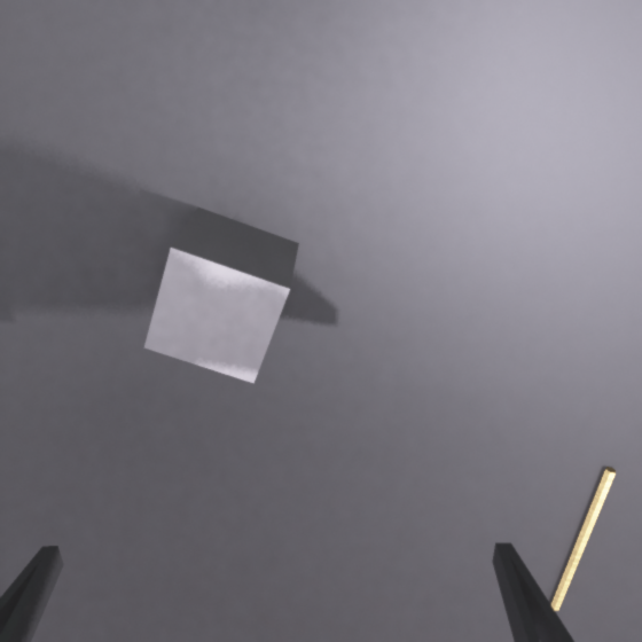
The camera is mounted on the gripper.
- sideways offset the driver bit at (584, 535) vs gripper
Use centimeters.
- 9.6 centimeters right
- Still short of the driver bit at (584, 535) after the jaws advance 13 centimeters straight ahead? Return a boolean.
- false
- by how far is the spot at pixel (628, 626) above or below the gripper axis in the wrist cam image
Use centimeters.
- 12.1 centimeters down
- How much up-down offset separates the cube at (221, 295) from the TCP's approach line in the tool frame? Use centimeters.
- 3.0 centimeters up
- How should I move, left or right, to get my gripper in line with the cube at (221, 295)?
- left
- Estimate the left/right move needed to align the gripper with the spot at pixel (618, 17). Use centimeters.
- 7.3 centimeters right
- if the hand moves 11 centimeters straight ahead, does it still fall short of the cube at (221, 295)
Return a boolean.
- false
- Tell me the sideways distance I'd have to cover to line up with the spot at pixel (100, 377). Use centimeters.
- 5.9 centimeters left
